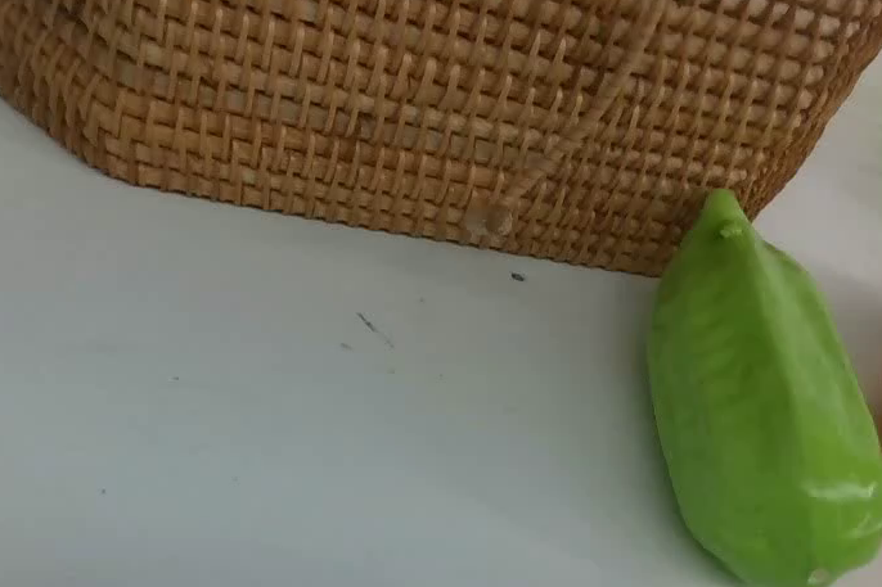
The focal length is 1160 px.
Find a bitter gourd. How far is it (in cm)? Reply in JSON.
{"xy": [761, 416], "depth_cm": 27.3}
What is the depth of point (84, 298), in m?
0.285
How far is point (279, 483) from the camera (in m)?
0.266
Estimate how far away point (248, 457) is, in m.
0.268
